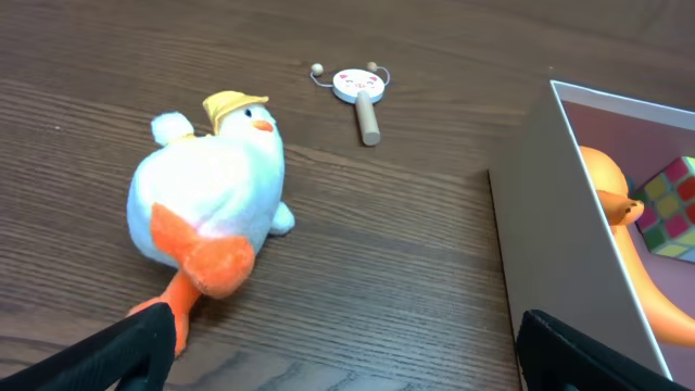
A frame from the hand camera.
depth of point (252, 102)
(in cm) About 22.6 cm.
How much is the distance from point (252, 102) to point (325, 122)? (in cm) They're about 9.8 cm apart.
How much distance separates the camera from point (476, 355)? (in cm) Its depth is about 20.9 cm.
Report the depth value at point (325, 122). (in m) About 0.314 m from the camera.
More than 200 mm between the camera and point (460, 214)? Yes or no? Yes.
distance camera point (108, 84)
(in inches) Estimated at 11.8 in.
